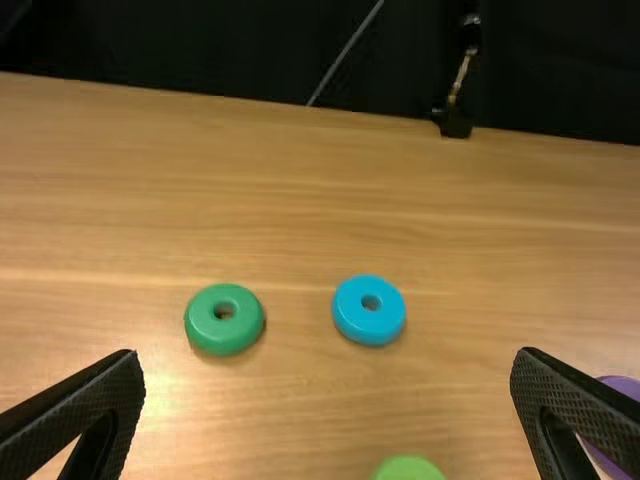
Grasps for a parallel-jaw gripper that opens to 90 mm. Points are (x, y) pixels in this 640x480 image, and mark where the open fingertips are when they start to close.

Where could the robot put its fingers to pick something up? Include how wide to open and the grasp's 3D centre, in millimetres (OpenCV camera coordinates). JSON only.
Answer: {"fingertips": [[321, 296], [413, 334]], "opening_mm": 81, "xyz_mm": [36, 64, 325]}

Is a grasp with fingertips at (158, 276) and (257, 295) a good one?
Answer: No

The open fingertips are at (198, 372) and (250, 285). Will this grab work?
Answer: Yes

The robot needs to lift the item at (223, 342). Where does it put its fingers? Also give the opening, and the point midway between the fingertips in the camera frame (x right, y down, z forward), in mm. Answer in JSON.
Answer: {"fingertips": [[169, 328], [275, 320]], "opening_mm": 79, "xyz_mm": [-76, 66, 298]}

